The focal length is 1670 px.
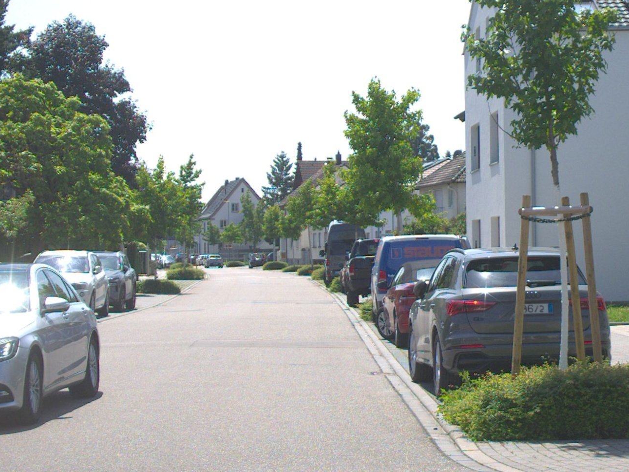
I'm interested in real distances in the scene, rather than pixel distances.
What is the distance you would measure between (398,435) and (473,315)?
289 centimetres

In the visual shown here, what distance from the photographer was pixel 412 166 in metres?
38.1

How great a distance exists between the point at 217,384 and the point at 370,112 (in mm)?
19323

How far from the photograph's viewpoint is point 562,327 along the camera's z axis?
16.9m

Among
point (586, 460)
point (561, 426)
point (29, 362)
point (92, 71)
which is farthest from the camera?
point (92, 71)

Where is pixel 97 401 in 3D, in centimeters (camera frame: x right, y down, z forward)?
(-237, 179, 1821)

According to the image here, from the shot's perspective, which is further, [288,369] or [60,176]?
[60,176]

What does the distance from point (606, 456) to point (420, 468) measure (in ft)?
4.89

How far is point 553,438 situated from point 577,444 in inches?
10.6

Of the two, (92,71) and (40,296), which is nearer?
(40,296)

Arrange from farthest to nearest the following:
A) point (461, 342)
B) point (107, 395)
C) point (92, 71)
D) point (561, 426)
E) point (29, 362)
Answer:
point (92, 71) > point (107, 395) > point (461, 342) > point (29, 362) > point (561, 426)

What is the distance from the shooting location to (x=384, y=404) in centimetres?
1763

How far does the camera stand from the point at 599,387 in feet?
44.5

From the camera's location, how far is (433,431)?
1479 centimetres

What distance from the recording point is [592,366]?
15206 mm

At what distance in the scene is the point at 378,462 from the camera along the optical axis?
1240cm

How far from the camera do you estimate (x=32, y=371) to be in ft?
49.8

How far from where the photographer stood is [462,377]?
17.2m

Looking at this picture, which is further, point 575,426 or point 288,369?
point 288,369

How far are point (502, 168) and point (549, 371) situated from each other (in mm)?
31697

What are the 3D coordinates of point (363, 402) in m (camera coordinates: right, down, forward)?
(0.53, 1.78, 17.96)

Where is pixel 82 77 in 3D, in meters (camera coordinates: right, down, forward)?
(-10.86, -7.37, 78.30)

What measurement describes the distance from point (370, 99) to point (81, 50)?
138 ft
